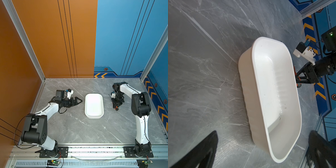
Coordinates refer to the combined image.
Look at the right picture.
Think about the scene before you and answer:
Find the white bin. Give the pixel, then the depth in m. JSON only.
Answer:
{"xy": [245, 87], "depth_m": 0.200}

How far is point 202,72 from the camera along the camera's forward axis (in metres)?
0.173

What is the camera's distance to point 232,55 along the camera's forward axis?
21.4 cm

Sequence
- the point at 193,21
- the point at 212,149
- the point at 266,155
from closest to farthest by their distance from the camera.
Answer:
the point at 212,149
the point at 193,21
the point at 266,155

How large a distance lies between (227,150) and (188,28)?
0.208m

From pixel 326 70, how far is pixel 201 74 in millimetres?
359

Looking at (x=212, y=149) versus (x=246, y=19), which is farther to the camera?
(x=246, y=19)

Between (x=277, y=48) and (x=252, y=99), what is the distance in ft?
0.509

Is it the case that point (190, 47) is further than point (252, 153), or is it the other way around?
point (252, 153)

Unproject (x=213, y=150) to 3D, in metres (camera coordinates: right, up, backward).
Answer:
(-0.033, -0.056, -0.092)

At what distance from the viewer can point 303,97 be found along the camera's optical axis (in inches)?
18.58

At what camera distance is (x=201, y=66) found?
0.173 metres

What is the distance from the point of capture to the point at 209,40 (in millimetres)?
186

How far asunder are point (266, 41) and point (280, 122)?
23.6 centimetres

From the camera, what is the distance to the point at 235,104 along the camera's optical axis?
205 mm

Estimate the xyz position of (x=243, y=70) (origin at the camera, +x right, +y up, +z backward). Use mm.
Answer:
(-15, 25, -194)

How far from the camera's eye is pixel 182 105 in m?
0.152

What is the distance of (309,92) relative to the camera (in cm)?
54.2
